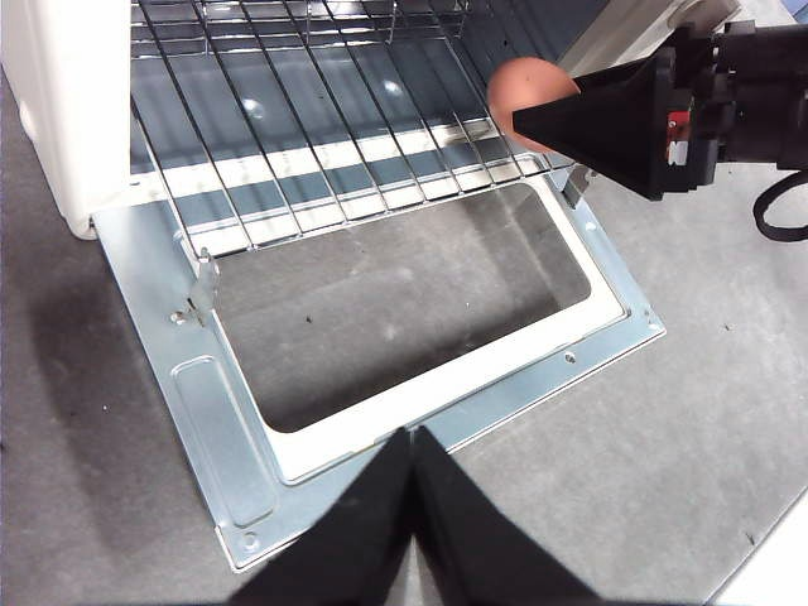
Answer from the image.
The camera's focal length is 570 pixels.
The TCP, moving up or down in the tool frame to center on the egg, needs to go 7 cm up.
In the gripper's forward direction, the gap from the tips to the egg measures 23 cm.
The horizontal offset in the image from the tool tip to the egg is 6 cm right.
